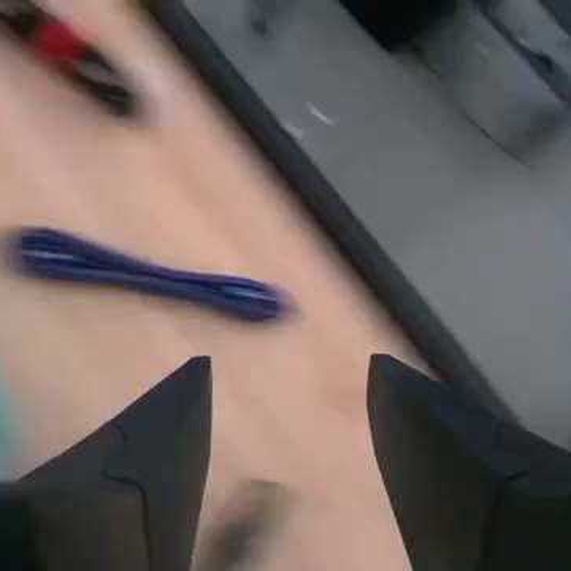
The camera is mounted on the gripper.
Prompt: Work out how much the end effector should move sideways and vertically to point at the red strap. Report lengths in centimetres.
Response: Move 12.9cm to the left and 8.6cm up.

Prompt: How much does the wrist need to advance for the fingertips to be even with the red strap (centimetres)?
Response: Around 25.6cm to go.

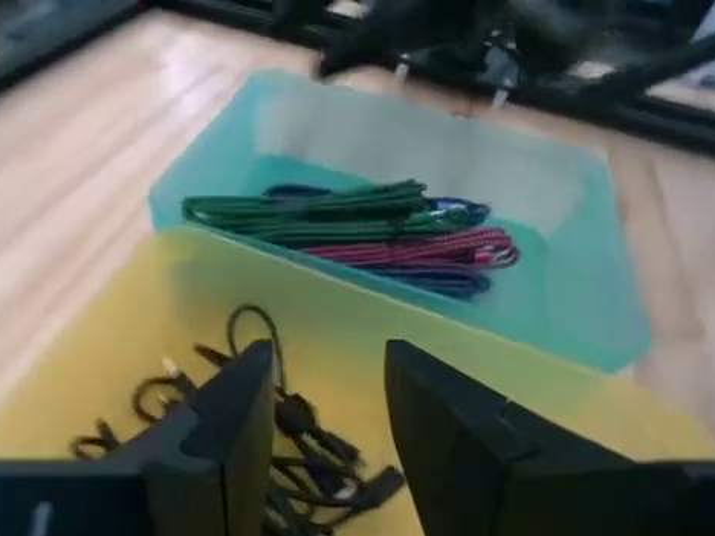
Prompt: How much does the wrist need to advance for the fingertips to be even with the yellow bin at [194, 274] (centimetres)?
Response: Around 14.5cm to go.

